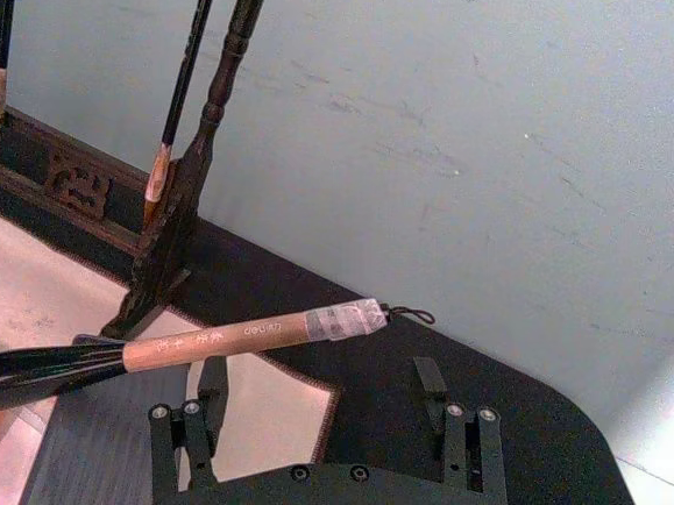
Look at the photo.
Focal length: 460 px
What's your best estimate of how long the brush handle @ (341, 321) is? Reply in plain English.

The longest side of the brush handle @ (341, 321) is approximately 112 millimeters.

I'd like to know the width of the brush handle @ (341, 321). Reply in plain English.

The brush handle @ (341, 321) measures 13 millimeters across.

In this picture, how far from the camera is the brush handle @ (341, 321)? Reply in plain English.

In this image, the depth of the brush handle @ (341, 321) is roughly 192 millimeters.

